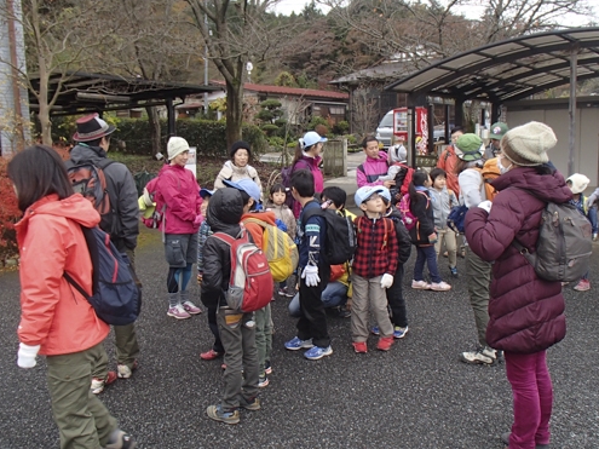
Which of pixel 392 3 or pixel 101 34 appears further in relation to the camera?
pixel 392 3

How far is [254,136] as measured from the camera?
19936 mm

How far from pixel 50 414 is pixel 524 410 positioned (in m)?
2.94

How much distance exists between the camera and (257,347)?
11.9ft

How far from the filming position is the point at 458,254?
7727mm

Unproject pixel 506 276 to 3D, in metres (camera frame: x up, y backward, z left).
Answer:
(-0.28, -2.76, -1.10)

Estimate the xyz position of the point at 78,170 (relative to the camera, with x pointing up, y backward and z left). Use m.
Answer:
(0.37, -3.45, 1.50)

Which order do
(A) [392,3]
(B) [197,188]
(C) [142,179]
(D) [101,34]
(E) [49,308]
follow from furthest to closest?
1. (A) [392,3]
2. (C) [142,179]
3. (D) [101,34]
4. (B) [197,188]
5. (E) [49,308]

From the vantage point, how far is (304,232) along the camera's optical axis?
13.6ft

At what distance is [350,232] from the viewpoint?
166 inches

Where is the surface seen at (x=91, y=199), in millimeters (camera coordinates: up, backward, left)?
(172, -3459, 1411)

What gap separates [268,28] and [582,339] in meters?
11.9

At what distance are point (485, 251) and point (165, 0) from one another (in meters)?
15.0

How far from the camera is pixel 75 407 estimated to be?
2.43m

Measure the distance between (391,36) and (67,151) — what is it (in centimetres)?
842

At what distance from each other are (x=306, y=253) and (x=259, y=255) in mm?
966

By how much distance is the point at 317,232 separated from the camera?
4.05 metres

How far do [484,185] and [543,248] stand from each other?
63.5 inches

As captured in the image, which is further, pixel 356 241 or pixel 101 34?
pixel 101 34

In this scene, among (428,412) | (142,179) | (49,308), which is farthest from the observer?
(142,179)

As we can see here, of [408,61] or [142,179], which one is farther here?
[408,61]

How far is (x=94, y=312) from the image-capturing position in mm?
2537

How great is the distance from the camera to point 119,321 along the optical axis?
2.60 meters
